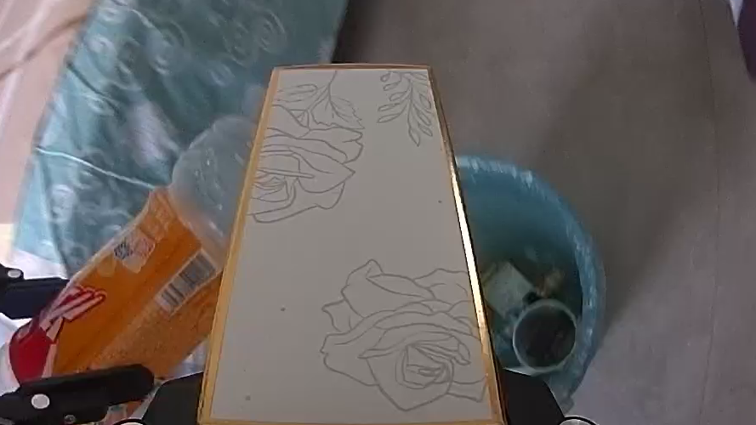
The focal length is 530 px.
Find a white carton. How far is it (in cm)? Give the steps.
Location: (355, 265)
Endpoints: (219, 289), (480, 289)
Size in pixels = 480 - 219 = 261 px
Actual size: about 5.0 cm
Depth = focal length * actual size / size in pixels = 530 * 5.0 / 261 = 10.2 cm
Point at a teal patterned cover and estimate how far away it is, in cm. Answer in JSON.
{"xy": [193, 10], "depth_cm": 54.0}
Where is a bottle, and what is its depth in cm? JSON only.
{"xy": [142, 282], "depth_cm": 18.1}
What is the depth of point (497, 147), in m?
0.678
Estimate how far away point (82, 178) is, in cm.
45.2
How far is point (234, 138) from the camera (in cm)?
20.8
